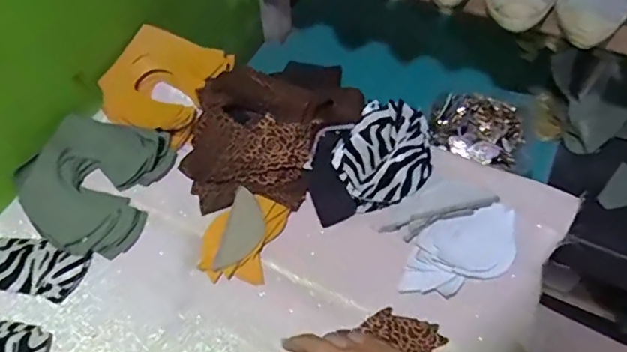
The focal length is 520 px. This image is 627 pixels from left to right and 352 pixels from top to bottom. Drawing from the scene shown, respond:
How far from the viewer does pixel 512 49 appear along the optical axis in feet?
3.079

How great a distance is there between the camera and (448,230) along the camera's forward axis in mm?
599

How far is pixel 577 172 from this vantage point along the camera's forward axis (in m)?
0.791

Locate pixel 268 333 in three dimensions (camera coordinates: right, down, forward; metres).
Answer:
(-0.048, 0.166, 0.551)

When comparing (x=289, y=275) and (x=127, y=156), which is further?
(x=127, y=156)

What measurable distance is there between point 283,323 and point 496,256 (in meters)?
0.251

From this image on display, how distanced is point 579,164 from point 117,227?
0.663 metres

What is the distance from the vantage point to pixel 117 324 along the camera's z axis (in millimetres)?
555

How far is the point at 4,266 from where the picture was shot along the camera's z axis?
0.585m

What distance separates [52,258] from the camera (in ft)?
1.930

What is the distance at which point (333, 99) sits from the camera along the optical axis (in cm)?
65.7

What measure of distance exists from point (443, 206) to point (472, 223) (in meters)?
0.037

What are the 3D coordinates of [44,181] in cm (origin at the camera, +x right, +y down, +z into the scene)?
(-32.0, 0.7, 62.3)

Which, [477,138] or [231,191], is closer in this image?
[231,191]

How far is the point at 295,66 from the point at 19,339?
0.615 meters

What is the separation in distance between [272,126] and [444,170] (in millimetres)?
216

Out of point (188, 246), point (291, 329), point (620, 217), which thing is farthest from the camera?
point (620, 217)

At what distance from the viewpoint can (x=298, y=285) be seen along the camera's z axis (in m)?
0.583

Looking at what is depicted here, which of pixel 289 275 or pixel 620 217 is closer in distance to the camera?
pixel 289 275

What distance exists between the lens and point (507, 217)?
1.989 feet

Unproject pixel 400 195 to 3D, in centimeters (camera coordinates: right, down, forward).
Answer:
(10.1, 2.3, 61.3)

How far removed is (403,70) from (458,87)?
113 mm

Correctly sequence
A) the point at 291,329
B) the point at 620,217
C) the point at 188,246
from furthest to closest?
the point at 620,217 > the point at 188,246 > the point at 291,329
